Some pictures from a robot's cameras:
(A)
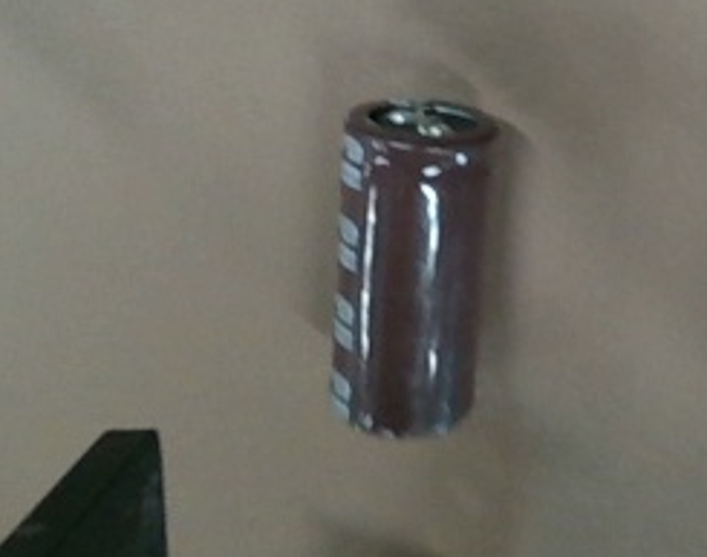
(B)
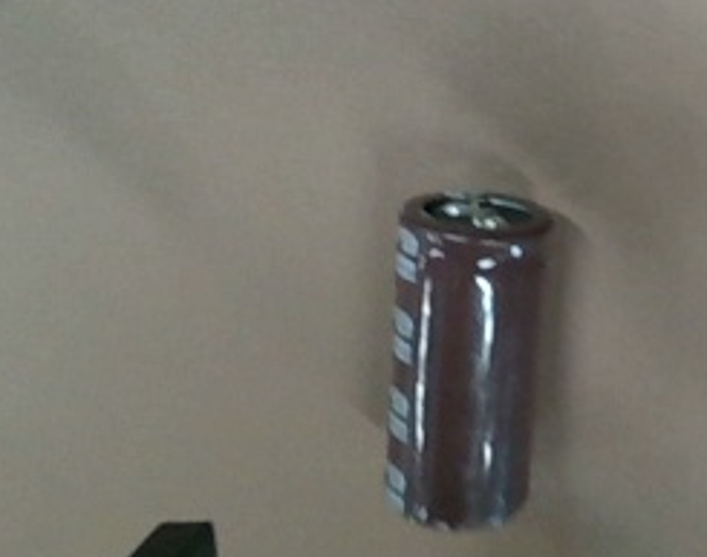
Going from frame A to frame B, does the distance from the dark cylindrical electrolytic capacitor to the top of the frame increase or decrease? increase
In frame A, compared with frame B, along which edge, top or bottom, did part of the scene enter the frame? bottom
